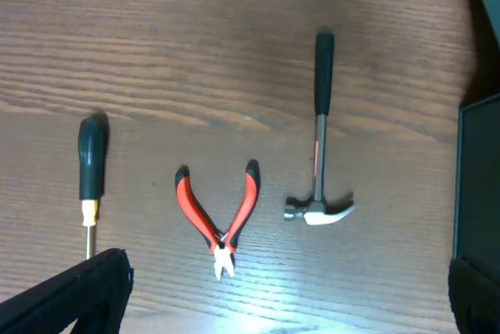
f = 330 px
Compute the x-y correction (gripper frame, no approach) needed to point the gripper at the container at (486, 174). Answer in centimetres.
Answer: In the gripper's own frame, pointing the fingers straight at the container at (486, 174) calls for a shift of 15.9 cm right and 6.0 cm down.
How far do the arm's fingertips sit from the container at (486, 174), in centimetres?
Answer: I'd put it at 23.4 cm.
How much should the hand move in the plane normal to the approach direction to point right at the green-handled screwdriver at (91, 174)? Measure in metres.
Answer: Go 0.185 m left and 0.078 m down.
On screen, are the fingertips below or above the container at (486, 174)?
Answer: In the shot, the fingertips are below the container at (486, 174).
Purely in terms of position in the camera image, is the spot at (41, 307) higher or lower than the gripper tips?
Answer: In the camera image, the spot at (41, 307) appears lower than the gripper tips.
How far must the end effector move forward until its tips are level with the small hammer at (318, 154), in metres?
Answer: Still 0.211 m.
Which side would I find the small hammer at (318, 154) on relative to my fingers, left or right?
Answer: Pretty sure it's right.
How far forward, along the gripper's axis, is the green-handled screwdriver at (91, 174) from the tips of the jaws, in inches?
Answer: 7.6 in in the pointing direction.
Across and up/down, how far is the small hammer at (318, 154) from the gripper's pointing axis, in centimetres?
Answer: The gripper should go 2.7 cm right and 6.6 cm down.
